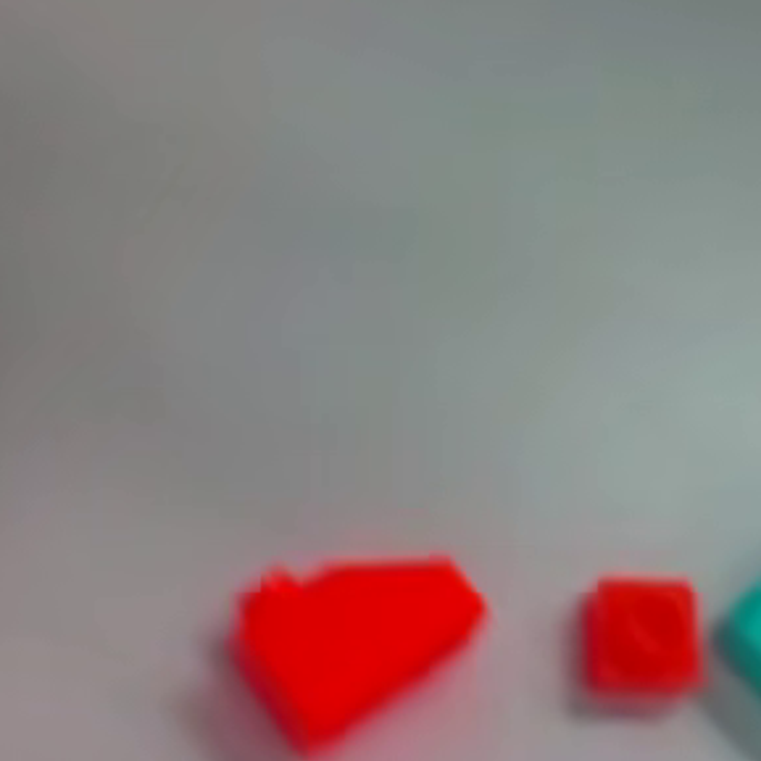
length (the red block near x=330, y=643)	1.2 inches
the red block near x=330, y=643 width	0.8 inches
